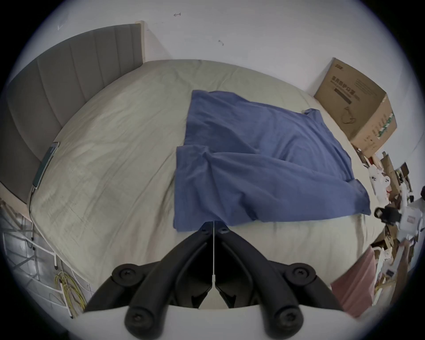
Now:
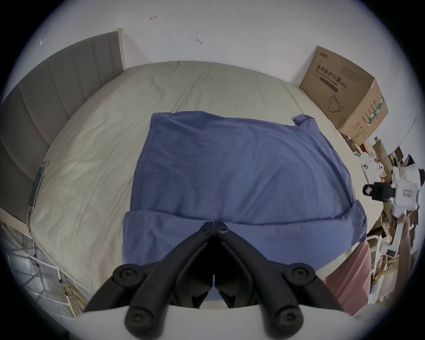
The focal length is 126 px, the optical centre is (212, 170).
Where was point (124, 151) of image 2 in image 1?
[153, 136]
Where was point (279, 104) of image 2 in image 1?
[297, 110]
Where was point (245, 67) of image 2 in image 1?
[264, 72]
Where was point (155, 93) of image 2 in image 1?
[182, 87]
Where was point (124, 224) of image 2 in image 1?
[152, 211]
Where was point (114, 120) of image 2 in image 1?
[139, 107]
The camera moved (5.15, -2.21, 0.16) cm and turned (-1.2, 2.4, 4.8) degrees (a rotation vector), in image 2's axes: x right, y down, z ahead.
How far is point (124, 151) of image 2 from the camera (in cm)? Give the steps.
Same point in image 1: (153, 136)
Lens distortion: too large to triangulate
Depth ≈ 22.3 cm
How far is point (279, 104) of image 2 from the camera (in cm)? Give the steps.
Same point in image 1: (297, 110)
Lens distortion: too large to triangulate
Depth ≈ 43.4 cm
